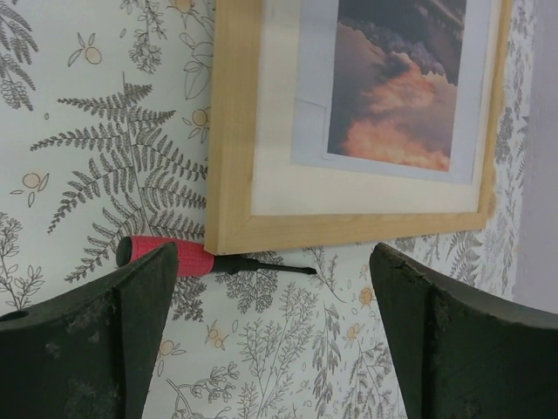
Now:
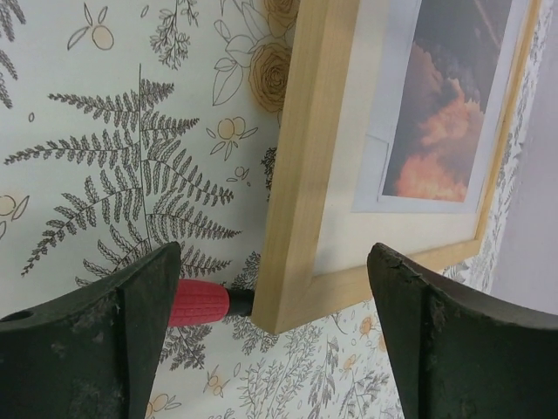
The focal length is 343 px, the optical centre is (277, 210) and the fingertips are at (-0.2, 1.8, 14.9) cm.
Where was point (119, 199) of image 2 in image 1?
[116, 175]
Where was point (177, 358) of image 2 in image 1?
[177, 310]
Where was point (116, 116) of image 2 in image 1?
[108, 112]
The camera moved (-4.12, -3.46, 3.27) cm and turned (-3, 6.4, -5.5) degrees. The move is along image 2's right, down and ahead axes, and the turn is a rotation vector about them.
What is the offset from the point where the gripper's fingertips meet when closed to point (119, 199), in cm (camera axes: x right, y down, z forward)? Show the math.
Match in image 1: (116, 175)
Lens distortion: small
Corrected for the turn = (116, 175) rotated by (3, -6.4, 5.5) degrees = (70, 136)
Parallax in y = 136 − 199 = -63 px
Pixels from centre = 136 − 210 = -74 px
Depth = (focal length × move down − pixels from centre × move ahead) ÷ parallax = (343 × (-3.46) − (-74) × 3.27) ÷ (-63) = (-1186.78 − (-241.98)) ÷ (-63) = -944.8 ÷ (-63) = 15.0 cm
Right of the camera = (x − centre x) × depth ÷ focal length = (119 − 277) × 15.0 ÷ 343 = -6.9 cm
Down from the camera = (y − centre y) × depth ÷ focal length = (199 − 210) × 15.0 ÷ 343 = -0.5 cm
Offset = (right, down, depth) − fingertips = (-6.9, -0.5, 15.0) − (-0.2, 1.8, 14.9) = (-6.7, -2.3, 0.1) cm
Between the fingers? no
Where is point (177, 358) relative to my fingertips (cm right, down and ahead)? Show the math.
Match in image 1: (177, 310)
Lens distortion: small
Corrected for the turn = (177, 310) rotated by (3, -6.4, 5.5) degrees = (127, 282)
Parallax in y = 282 − 358 = -76 px
Pixels from centre = 282 − 210 = 72 px
Depth = (focal length × move down − pixels from centre × move ahead) ÷ parallax = (343 × (-3.46) − 72 × 3.27) ÷ (-76) = (-1186.78 − 235.44) ÷ (-76) = -1422.22 ÷ (-76) = 18.7 cm
Right of the camera = (x − centre x) × depth ÷ focal length = (177 − 277) × 18.7 ÷ 343 = -5.5 cm
Down from the camera = (y − centre y) × depth ÷ focal length = (358 − 210) × 18.7 ÷ 343 = 8.1 cm
Offset = (right, down, depth) − fingertips = (-5.5, 8.1, 18.7) − (-0.2, 1.8, 14.9) = (-5.3, 6.3, 3.8) cm
Between the fingers? no
